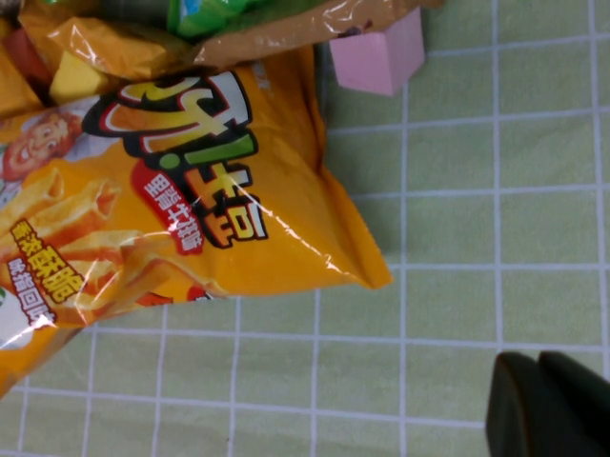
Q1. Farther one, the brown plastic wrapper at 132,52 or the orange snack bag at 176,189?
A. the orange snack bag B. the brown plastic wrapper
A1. B.

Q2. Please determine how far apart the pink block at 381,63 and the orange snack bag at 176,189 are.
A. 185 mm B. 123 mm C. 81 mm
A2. B.

